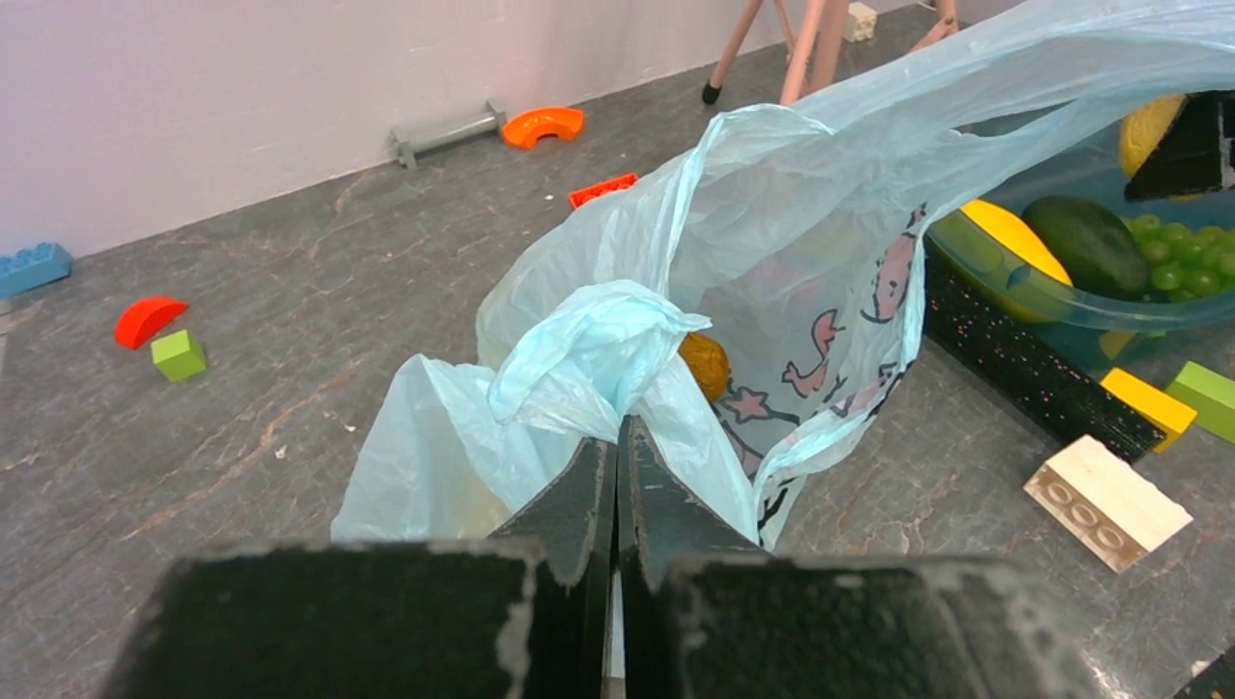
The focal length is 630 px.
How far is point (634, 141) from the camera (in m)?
0.665
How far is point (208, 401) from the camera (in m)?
0.461
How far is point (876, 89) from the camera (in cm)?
22.9
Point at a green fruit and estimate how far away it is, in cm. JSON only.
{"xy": [1078, 226], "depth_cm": 46.0}
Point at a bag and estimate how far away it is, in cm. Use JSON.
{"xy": [765, 233], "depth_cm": 29.3}
